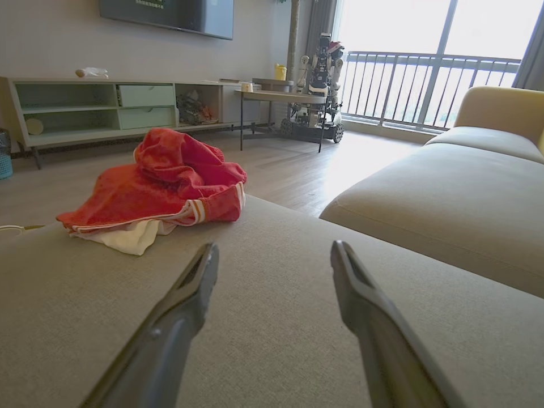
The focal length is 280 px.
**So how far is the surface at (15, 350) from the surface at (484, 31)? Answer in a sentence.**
Measured in 3D, the distance from the surface at (15, 350) to the surface at (484, 31) is 3.82 m.

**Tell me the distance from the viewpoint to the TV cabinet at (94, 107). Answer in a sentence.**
The image puts the TV cabinet at (94, 107) at a depth of 1.81 m.

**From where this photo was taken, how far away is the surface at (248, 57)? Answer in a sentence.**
The distance from the camera to the surface at (248, 57) is 2.96 m.

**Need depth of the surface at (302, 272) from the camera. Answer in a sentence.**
In camera coordinates, the surface at (302, 272) has a depth of 0.30 m.

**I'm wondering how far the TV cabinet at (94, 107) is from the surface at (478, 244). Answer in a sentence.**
Measured in 3D, the distance from the surface at (478, 244) to the TV cabinet at (94, 107) is 2.12 m.

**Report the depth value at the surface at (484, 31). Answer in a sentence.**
From the viewpoint of this photo, the surface at (484, 31) is 2.68 m away.

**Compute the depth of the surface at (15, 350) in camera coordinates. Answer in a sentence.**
Along the camera's viewing axis, the surface at (15, 350) is 0.21 m out.

